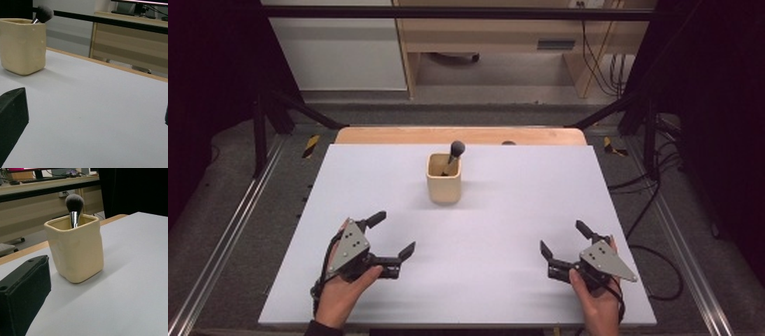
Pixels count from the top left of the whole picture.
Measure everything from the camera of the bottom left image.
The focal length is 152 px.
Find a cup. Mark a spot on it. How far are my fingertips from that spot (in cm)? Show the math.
Where the fingertips would meet: pixel (116, 261), depth: about 11.4 cm
Cup: pixel (75, 248), depth: about 24.8 cm
Forward = object depth - fingertip depth = 24.8 - 11.4 = 13.4 cm
Right of the fingertips: about -5.5 cm
Down from the fingertips: about -1.4 cm
Distance = sqrt(forward^2 + right^2 + down^2) = sqrt(13.4^2 + (-5.5)^2 + (-1.4)^2) = 14.6 cm
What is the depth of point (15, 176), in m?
1.595
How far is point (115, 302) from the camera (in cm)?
24.3
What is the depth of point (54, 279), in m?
0.308
